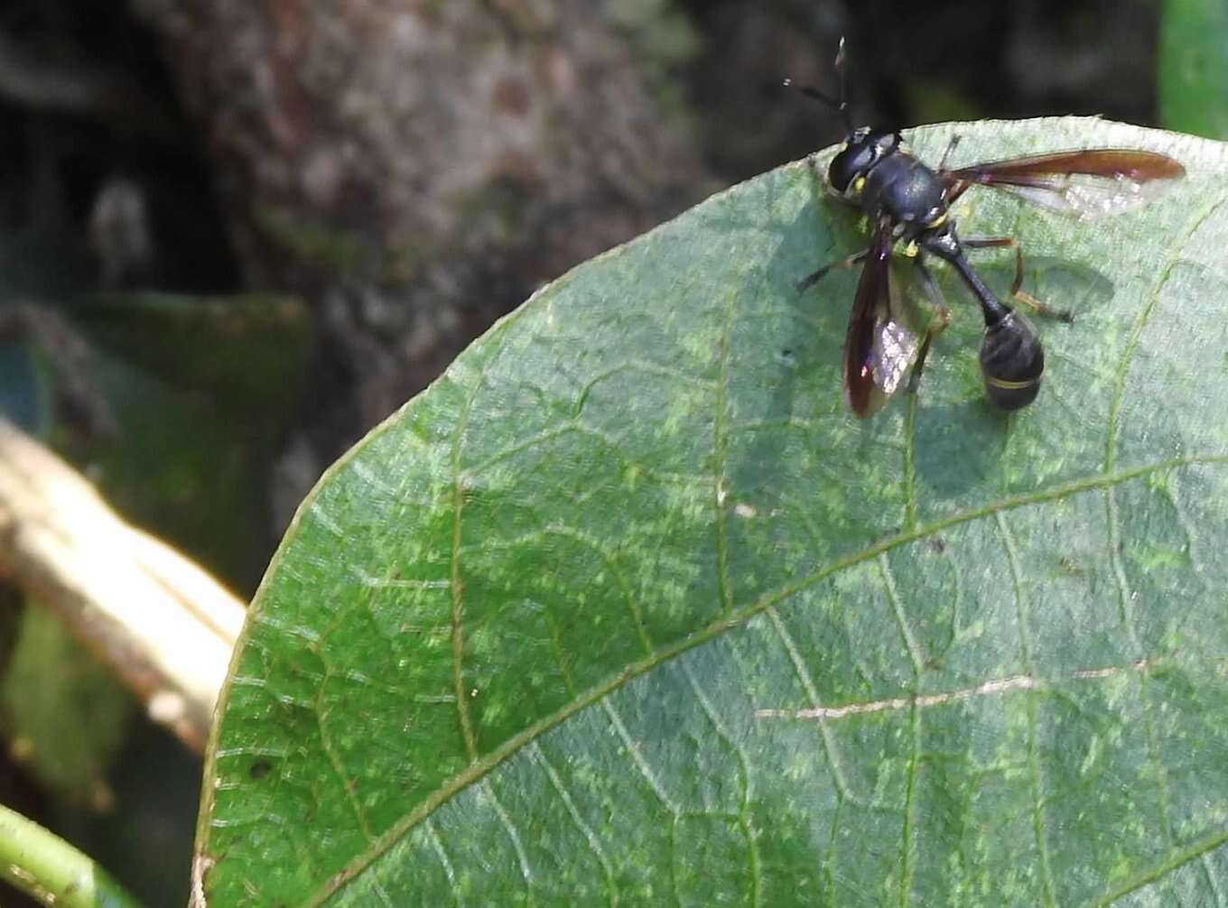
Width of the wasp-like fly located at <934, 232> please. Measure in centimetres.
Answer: 1.9 centimetres
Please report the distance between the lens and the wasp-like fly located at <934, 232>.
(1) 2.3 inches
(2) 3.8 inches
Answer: 2
